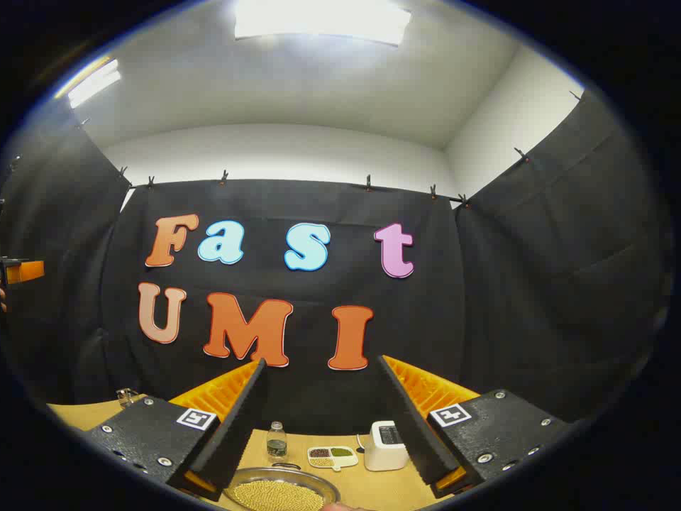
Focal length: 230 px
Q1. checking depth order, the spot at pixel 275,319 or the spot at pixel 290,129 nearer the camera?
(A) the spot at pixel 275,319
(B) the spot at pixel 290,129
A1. (A) the spot at pixel 275,319

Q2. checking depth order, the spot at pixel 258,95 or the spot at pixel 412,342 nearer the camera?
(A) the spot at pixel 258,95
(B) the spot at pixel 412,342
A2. (B) the spot at pixel 412,342

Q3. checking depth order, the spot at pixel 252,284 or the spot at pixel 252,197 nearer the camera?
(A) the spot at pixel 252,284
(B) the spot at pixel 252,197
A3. (A) the spot at pixel 252,284

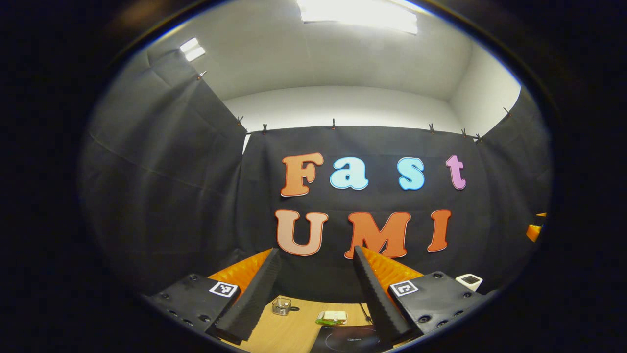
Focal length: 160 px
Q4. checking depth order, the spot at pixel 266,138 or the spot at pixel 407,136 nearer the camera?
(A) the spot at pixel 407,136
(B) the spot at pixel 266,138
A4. (A) the spot at pixel 407,136

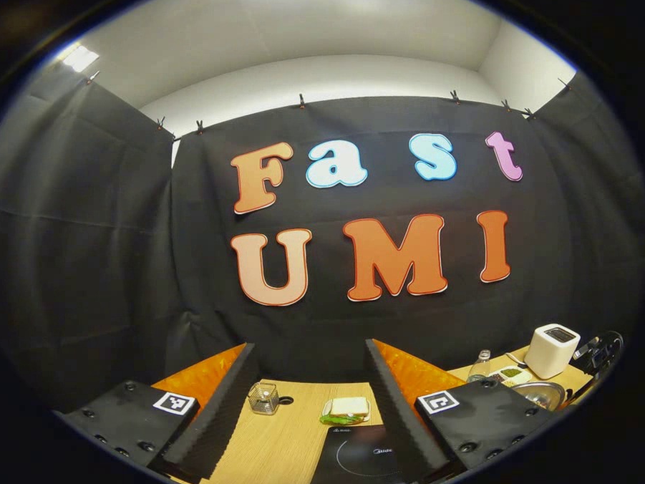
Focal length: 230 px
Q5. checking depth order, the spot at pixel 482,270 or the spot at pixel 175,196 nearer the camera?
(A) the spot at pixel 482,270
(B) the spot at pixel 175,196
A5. (A) the spot at pixel 482,270

